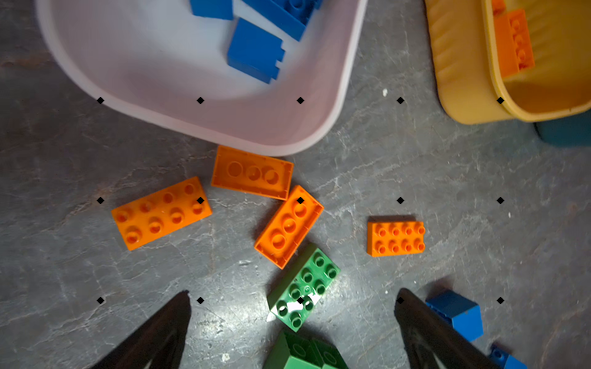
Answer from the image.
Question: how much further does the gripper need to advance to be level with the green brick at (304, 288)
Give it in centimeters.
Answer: Approx. 6.3 centimetres.

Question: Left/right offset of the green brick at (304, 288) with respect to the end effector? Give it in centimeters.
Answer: Right: 1.1 centimetres.

